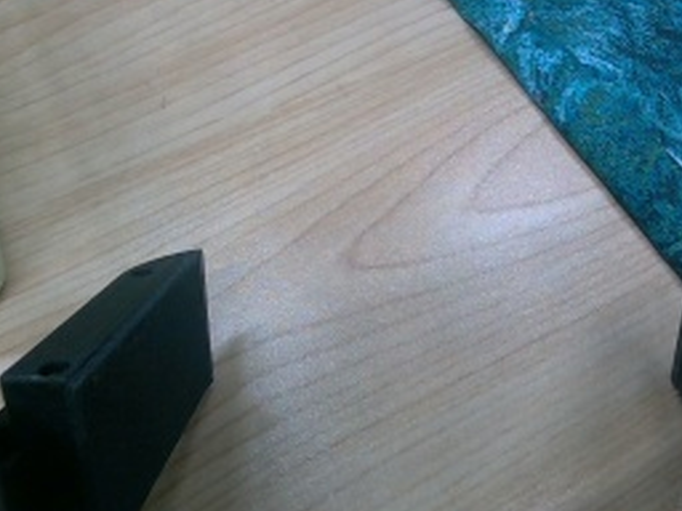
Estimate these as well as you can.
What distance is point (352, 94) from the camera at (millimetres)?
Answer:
Around 138 mm
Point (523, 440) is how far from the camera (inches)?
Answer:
Around 3.8 in
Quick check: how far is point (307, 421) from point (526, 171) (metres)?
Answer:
Around 0.070 m
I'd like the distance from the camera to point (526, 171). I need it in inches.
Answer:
Around 4.9 in
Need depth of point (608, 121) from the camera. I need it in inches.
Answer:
Around 5.0 in
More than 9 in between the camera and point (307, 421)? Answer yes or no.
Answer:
No
